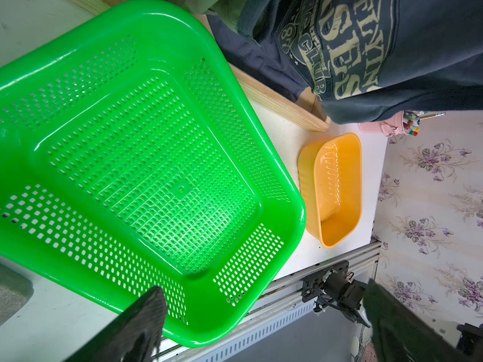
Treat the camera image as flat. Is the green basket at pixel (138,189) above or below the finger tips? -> above
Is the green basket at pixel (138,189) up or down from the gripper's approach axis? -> down
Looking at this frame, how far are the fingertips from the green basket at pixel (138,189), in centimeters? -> 27.7
